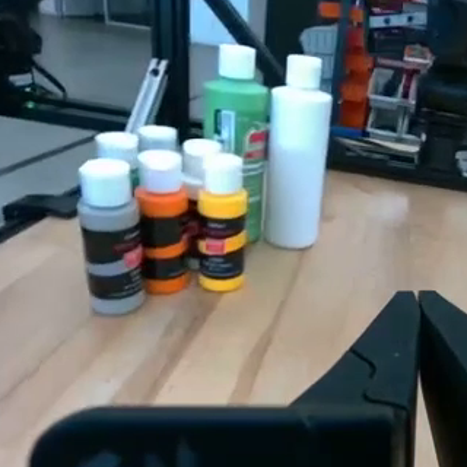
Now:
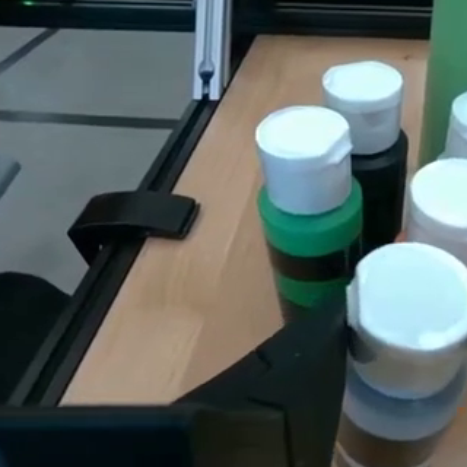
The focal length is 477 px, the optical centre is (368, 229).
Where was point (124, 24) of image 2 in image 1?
[88, 126]
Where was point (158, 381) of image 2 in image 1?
[22, 265]
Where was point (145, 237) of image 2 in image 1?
[46, 215]
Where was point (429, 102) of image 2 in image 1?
hidden
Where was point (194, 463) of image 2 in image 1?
on the gripper
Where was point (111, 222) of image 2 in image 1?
[29, 204]
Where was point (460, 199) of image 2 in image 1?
[157, 158]
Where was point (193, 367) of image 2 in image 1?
[44, 263]
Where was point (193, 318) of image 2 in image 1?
[55, 247]
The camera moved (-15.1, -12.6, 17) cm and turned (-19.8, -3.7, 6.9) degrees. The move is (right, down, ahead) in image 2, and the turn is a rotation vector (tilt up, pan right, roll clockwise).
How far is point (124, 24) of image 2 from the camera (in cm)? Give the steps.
In image 1: (88, 126)
Lens distortion: small
Corrected for the turn = (88, 126) rotated by (19.8, 3.7, -6.9) degrees = (73, -21)
Parallax in x = 73 - 124 = -51 px
Pixels from centre = 73 - 368 = -295 px
Depth = (focal length × move right - pixels from centre × move ahead) / parallax = (477 × (-15.1) - (-295) × 17) / (-51) = (-7202.7 - (-5015)) / (-51) = -2187.7 / (-51) = 42.9 cm
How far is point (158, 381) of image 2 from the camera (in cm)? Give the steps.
In image 1: (22, 265)
Lens distortion: small
Corrected for the turn = (22, 265) rotated by (19.8, 3.7, -6.9) degrees = (58, 139)
Parallax in y = 139 - 381 = -242 px
Pixels from centre = 139 - 229 = -90 px
Depth = (focal length × move down - pixels from centre × move ahead) / parallax = (477 × (-12.6) - (-90) × 17) / (-242) = (-6010.2 - (-1530)) / (-242) = -4480.2 / (-242) = 18.5 cm
